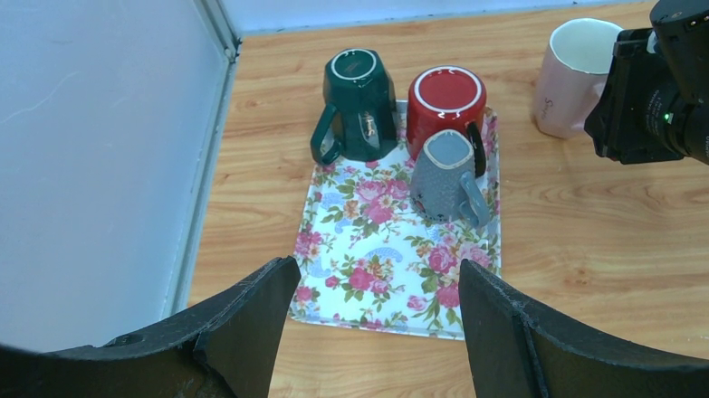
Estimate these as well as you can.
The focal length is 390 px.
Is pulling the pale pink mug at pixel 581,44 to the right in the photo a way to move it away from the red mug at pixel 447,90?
yes
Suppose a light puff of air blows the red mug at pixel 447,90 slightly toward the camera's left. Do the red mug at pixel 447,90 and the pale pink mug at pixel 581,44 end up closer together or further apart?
further apart
